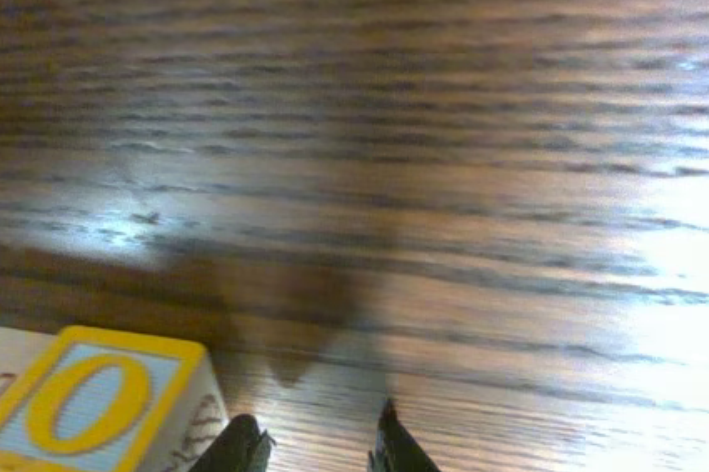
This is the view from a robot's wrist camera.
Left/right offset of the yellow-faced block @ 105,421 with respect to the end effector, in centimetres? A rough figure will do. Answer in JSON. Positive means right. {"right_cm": -3}
